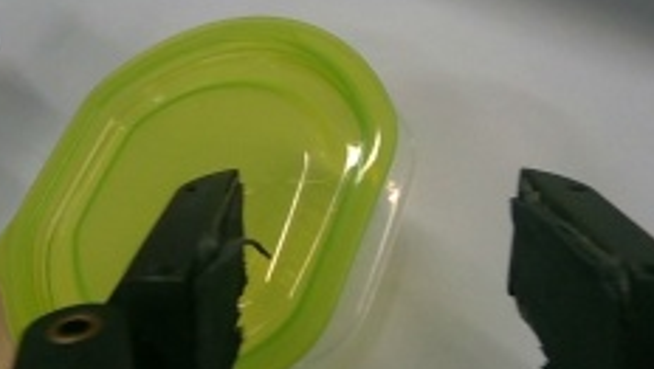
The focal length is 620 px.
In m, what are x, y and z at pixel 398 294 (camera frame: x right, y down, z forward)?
(0.021, 0.033, 0.183)

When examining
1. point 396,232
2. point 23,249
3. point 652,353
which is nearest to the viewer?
point 652,353

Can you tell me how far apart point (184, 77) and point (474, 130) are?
9.2 centimetres

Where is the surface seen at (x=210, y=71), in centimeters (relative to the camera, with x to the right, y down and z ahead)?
(-3.2, -3.1, 16.9)

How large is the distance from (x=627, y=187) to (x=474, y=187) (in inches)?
1.66

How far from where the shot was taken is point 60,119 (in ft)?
0.955

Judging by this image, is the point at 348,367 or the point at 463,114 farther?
the point at 463,114

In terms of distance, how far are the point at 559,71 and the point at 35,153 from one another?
9.10 inches

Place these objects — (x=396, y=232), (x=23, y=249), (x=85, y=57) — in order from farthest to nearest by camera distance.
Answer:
(x=85, y=57), (x=396, y=232), (x=23, y=249)

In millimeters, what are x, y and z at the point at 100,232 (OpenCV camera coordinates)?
(-61, 13, 164)

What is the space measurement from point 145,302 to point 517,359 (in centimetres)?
11.7

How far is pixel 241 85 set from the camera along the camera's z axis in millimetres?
165

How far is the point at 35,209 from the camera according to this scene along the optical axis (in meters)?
0.170

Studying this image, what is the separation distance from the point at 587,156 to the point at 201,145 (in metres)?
0.111

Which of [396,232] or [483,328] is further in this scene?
[396,232]

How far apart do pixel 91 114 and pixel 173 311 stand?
119 millimetres

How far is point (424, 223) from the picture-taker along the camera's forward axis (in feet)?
0.623

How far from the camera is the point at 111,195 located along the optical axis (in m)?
0.168

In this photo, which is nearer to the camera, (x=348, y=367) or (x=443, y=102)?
(x=348, y=367)

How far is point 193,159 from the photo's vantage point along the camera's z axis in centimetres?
16.5

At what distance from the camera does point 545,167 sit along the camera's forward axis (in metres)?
0.182

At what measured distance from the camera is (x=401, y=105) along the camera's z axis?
214 mm

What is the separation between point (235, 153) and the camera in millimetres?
160
